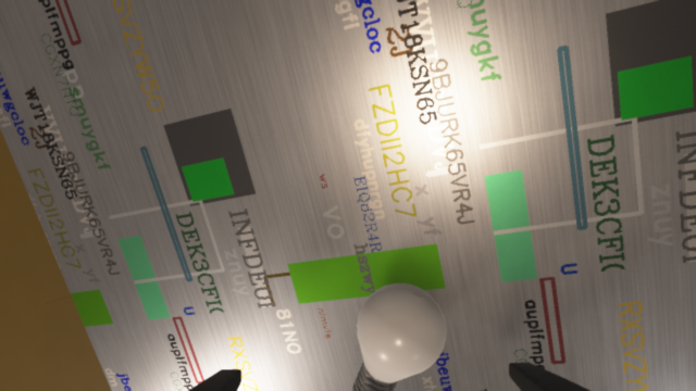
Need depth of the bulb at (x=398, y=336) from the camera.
13.0 centimetres
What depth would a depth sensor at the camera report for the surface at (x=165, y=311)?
18.5 centimetres
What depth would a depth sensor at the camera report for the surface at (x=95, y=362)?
20.5 centimetres
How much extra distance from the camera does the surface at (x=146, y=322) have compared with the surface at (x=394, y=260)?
3.4 centimetres
